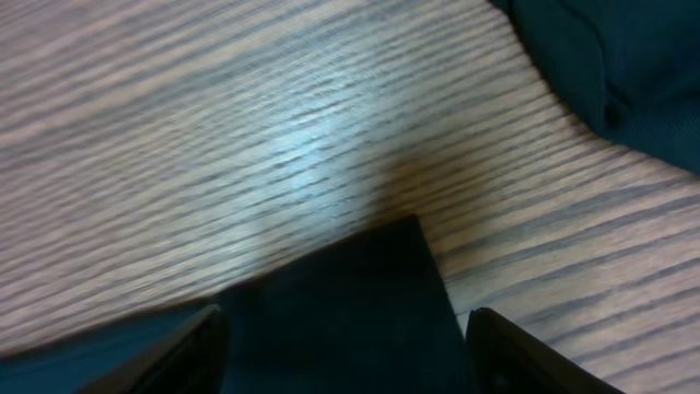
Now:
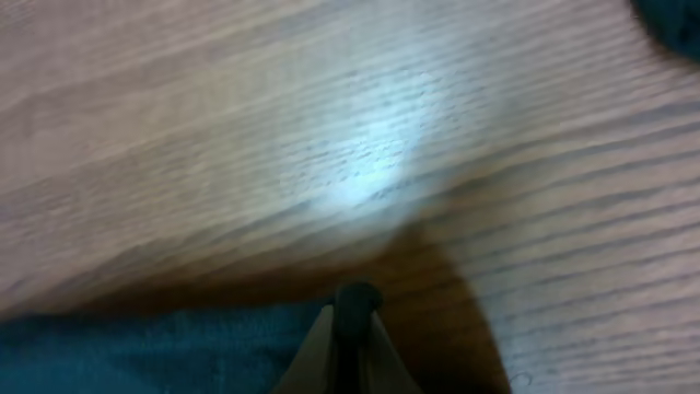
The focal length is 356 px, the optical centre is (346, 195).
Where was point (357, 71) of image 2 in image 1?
[221, 172]
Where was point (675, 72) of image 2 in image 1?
[603, 154]
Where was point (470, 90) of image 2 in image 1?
[370, 188]
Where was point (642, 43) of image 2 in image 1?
[562, 121]
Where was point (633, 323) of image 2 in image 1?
out of view
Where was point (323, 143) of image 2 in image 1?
[189, 269]
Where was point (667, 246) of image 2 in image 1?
[623, 358]
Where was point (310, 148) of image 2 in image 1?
[172, 276]
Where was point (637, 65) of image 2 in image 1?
[560, 146]
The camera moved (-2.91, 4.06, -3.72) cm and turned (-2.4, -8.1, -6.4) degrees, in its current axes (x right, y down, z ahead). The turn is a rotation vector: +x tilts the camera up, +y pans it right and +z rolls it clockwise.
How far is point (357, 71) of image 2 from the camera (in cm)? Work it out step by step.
In image 1: (221, 172)
Lens distortion: small
With the camera's turn undone = (221, 172) rotated by (2.4, 8.1, 6.4) degrees = (279, 148)
Shift in x = 279 - 357 = -78 px
Pixels from centre = 279 - 346 = -67 px
Depth = (focal length * move right - pixels from centre * move ahead) / shift = (356 * (-2.91) - (-67) * (-3.72)) / (-78) = (-1035.96 - 249.24) / (-78) = -1285.2 / (-78) = 16.5 cm
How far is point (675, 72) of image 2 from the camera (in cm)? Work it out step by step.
In image 1: (603, 154)
Lens distortion: small
With the camera's turn undone = (603, 154) rotated by (2.4, 8.1, 6.4) degrees = (695, 168)
Shift in y = 168 - 72 = 96 px
Pixels from centre = 168 - 195 = -27 px
Depth = (focal length * move down - pixels from centre * move ahead) / shift = (356 * 4.06 - (-27) * (-3.72)) / 96 = (1445.36 - 100.44) / 96 = 1344.92 / 96 = 14.0 cm
